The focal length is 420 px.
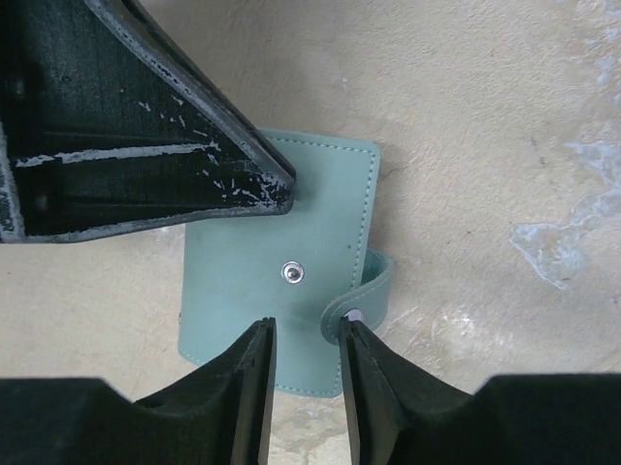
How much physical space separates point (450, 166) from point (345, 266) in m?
0.057

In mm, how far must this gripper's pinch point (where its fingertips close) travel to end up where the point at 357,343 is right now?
25

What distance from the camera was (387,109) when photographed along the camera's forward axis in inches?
6.48

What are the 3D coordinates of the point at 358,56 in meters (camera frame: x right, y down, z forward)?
(0.018, -0.068, 0.162)

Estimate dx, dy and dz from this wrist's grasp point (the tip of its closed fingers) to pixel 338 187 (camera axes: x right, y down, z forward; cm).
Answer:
(1.1, -5.4, 0.7)

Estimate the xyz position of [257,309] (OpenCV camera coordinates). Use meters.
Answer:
(-0.022, 0.031, 0.171)

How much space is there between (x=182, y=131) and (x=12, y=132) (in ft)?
0.132

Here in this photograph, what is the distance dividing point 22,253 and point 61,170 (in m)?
0.136

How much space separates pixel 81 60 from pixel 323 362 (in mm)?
132

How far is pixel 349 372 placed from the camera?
0.129 meters

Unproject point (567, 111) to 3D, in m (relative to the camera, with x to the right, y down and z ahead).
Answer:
(0.094, -0.044, 0.152)

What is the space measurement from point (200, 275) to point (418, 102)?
111mm

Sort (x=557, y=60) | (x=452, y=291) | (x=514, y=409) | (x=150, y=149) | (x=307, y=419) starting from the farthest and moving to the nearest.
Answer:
(x=307, y=419)
(x=452, y=291)
(x=557, y=60)
(x=150, y=149)
(x=514, y=409)

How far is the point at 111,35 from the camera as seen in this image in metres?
0.102

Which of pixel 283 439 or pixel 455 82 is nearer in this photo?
pixel 455 82

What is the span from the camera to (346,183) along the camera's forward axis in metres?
0.152

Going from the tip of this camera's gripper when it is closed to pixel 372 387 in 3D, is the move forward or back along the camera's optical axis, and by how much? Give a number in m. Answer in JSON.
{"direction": "back", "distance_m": 0.046}

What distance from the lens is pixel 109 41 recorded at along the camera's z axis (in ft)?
0.336

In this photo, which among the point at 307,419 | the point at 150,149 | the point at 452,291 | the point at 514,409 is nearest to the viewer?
the point at 514,409

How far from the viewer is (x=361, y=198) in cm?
15.2

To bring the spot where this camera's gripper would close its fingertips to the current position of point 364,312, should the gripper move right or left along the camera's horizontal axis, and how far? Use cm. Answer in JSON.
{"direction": "right", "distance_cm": 2.1}

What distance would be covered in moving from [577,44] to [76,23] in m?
0.157

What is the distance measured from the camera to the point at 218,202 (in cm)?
13.5

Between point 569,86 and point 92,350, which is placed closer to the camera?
point 569,86

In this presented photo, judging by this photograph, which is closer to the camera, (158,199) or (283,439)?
(158,199)

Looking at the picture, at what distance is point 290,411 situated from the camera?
21.0 centimetres

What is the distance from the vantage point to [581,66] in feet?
0.485
